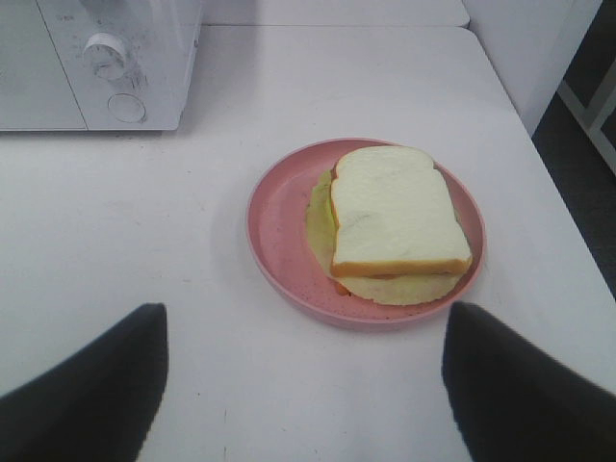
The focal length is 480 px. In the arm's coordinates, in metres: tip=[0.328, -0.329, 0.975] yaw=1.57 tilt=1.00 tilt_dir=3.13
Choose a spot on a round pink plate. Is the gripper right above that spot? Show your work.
Round pink plate: at (279, 242)
Spot straight below the gripper: below the image
Error right in the image ≈ -0.014 m
Error up in the image ≈ 0.194 m
Image right, in the arm's axes = (cos(yaw), sin(yaw)) = (cos(1.57), sin(1.57)) = (0.001, 1.000)
Image up, in the arm's axes = (-sin(yaw), cos(yaw)) = (-1.000, 0.001)
Move = error right · image right + error up · image up = -0.014 · (0.001, 1.000) + 0.194 · (-1.000, 0.001) = (-0.194, -0.014) m
Goal = tip + move = (0.328, -0.329) + (-0.194, -0.014) = (0.134, -0.343) m
Distance to move = √((-0.194)² + (-0.014)²) = 0.195 m
Lined up (within 0.02 m)? 0.195 ≥ 0.02, so no
